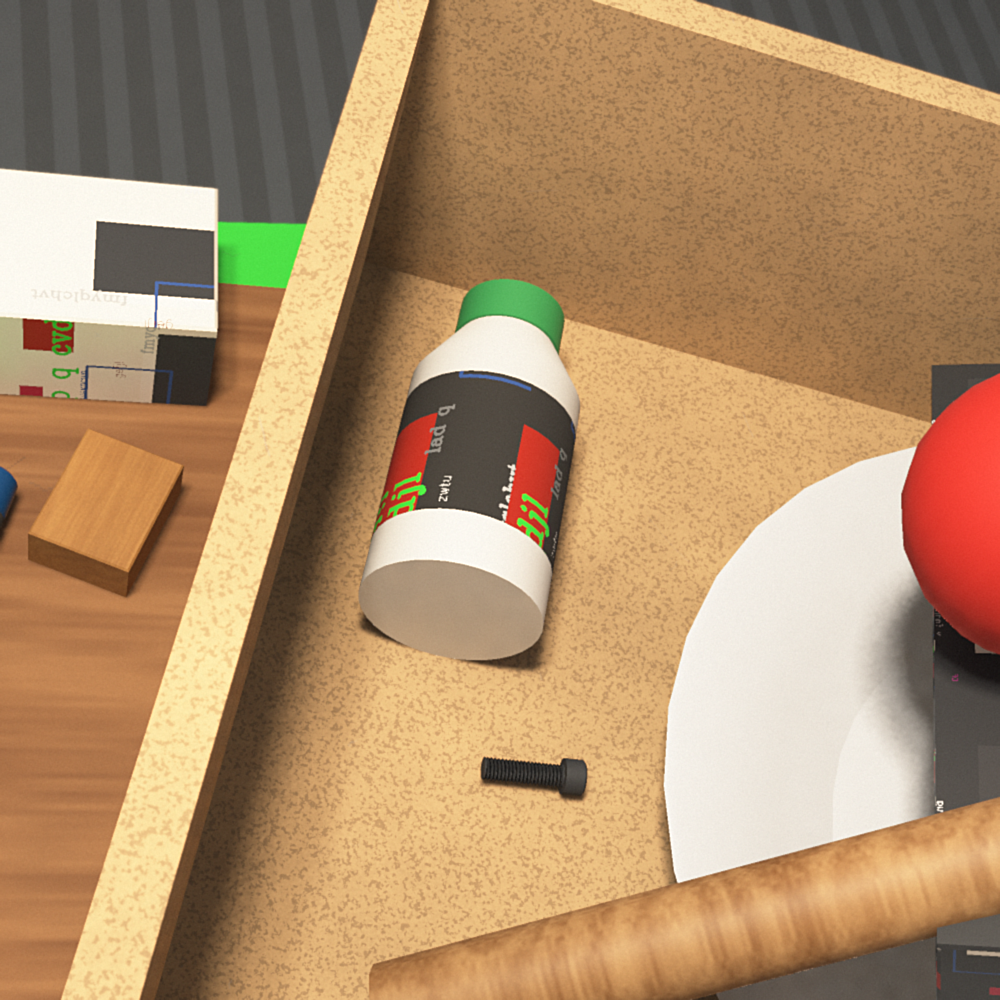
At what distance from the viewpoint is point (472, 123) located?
1.479 feet

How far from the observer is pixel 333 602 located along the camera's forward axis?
0.439 metres

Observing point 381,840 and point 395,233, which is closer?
point 381,840

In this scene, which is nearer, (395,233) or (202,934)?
(202,934)

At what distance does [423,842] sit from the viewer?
0.409 meters

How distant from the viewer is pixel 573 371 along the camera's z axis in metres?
0.499

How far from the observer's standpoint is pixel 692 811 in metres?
0.406

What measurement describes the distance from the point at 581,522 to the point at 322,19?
1469 mm

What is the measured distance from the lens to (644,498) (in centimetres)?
48.0

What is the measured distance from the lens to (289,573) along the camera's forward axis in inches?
17.34

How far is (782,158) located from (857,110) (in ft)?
0.083

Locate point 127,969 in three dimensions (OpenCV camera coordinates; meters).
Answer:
(-0.059, 0.074, 0.262)

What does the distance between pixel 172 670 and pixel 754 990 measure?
0.568 ft

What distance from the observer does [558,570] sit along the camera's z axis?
0.460 metres

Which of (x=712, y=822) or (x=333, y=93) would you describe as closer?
(x=712, y=822)

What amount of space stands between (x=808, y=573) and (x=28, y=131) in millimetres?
1361

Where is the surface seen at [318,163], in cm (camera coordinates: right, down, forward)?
(-18.7, -34.6, 170.8)

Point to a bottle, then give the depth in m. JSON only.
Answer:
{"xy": [477, 483], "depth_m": 0.412}
